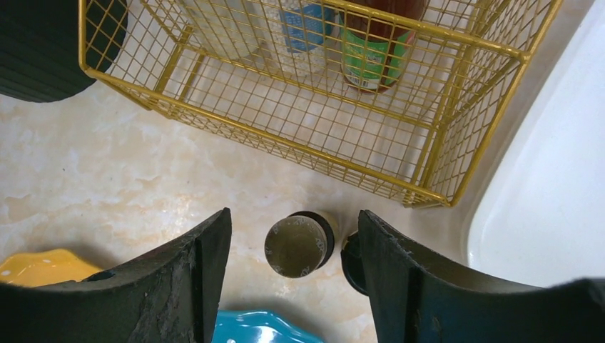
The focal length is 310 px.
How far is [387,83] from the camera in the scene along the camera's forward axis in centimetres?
25.4

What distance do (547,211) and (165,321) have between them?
0.319m

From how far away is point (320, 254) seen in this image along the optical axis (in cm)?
14.1

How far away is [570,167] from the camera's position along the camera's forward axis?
0.275 metres

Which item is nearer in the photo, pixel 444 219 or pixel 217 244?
pixel 217 244

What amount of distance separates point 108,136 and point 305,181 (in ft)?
0.724

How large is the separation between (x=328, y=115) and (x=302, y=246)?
0.191m

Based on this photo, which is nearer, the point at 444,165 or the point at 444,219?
the point at 444,165

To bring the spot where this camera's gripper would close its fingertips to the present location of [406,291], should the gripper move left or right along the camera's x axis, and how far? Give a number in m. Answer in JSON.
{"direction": "right", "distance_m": 0.032}

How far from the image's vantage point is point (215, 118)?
200 mm

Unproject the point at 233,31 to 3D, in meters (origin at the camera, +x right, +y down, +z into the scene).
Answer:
(-0.053, -0.110, 0.237)

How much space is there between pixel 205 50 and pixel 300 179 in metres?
0.153

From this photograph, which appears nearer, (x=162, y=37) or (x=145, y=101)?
(x=145, y=101)

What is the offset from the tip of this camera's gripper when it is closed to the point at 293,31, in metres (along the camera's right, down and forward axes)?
(-0.002, -0.119, 0.063)

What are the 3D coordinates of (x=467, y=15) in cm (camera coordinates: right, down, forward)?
(15.2, -14.6, 28.2)

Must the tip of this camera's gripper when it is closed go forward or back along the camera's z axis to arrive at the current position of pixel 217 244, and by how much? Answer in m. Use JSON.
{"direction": "back", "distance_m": 0.028}

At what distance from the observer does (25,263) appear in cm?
30.0

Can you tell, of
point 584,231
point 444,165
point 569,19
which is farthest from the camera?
point 569,19

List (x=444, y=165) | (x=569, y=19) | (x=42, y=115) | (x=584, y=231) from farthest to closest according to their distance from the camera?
(x=42, y=115)
(x=569, y=19)
(x=584, y=231)
(x=444, y=165)

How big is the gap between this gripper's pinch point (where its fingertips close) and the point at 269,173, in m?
0.161

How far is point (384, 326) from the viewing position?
105 millimetres

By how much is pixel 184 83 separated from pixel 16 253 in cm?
25.0

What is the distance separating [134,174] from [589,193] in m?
0.433

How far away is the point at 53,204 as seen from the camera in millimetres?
325

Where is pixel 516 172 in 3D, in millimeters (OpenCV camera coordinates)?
(195, -1, 279)

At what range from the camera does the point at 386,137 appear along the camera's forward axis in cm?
29.5

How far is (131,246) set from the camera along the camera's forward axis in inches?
12.14
